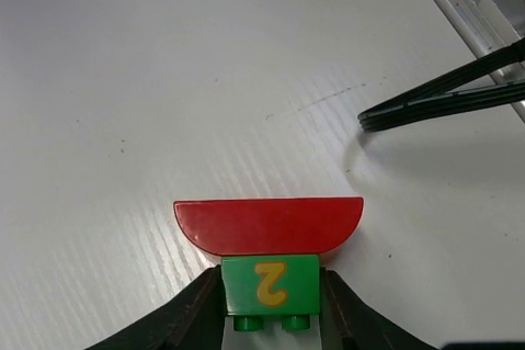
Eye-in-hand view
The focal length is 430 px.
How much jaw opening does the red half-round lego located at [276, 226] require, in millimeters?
18 millimeters.
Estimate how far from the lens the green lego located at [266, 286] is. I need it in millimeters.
137 millimeters.
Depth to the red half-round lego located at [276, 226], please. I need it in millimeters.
141 millimeters.
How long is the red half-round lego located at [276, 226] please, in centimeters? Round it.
6 centimeters.
